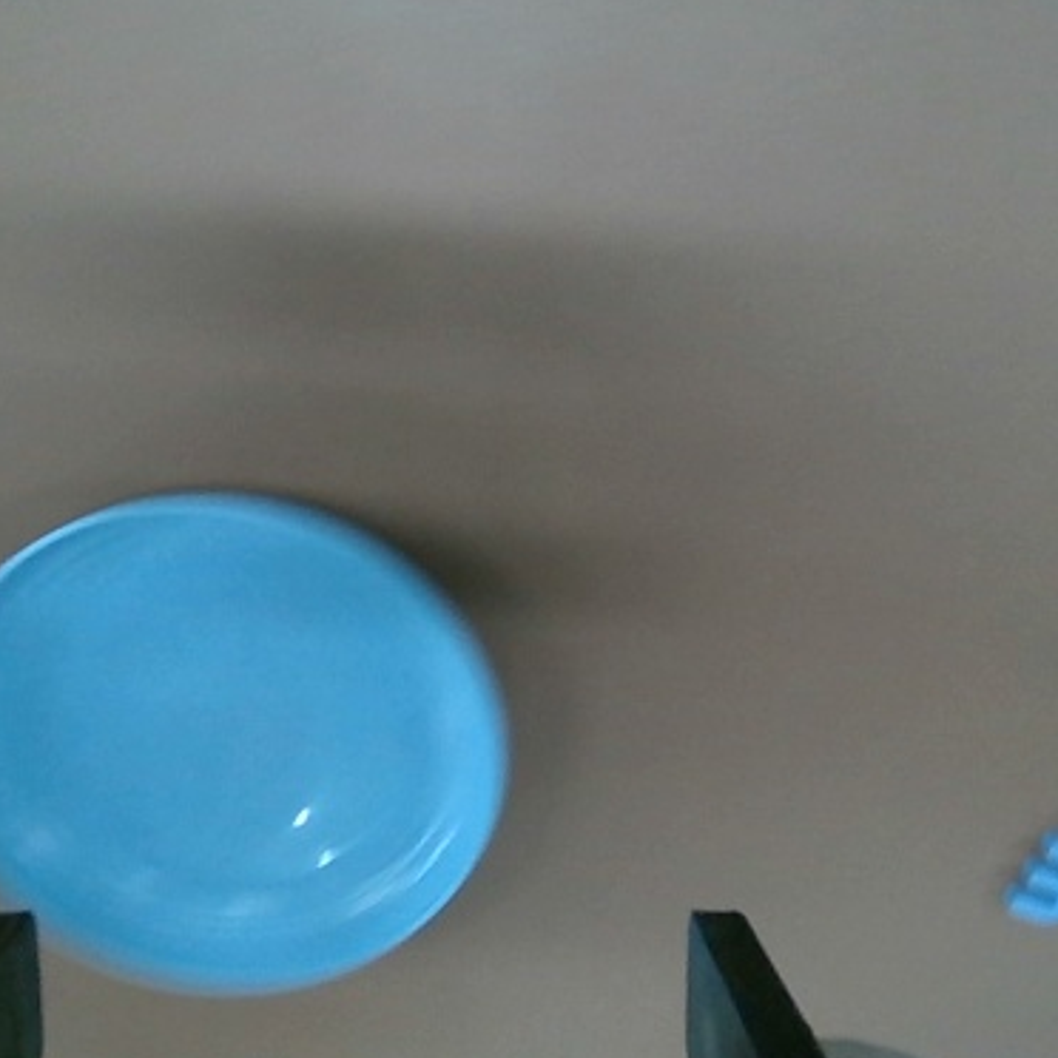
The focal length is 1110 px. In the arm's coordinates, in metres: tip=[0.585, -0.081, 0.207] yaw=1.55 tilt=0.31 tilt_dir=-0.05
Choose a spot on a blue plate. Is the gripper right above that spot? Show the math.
Blue plate: pixel (214, 740)
Going straight down, the gripper lands at: (408, 447)
Offset right in the image ≈ -0.073 m
Offset up in the image ≈ -0.108 m
Image right, in the arm's axes = (cos(yaw), sin(yaw)) = (cos(1.55), sin(1.55)) = (0.021, 1.000)
Image up, in the arm's axes = (-sin(yaw), cos(yaw)) = (-1.000, 0.021)
Move = offset right × image right + offset up × image up = -0.073 × (0.021, 1.000) + (-0.108) × (-1.000, 0.021) = (0.106, -0.075) m
Target = tip + move = (0.585, -0.081) + (0.106, -0.075) = (0.691, -0.156) m
Length of the move = √(0.106² + (-0.075)²) = 0.130 m
Lined up (within 0.02 m)? 0.130 ≥ 0.02, so no
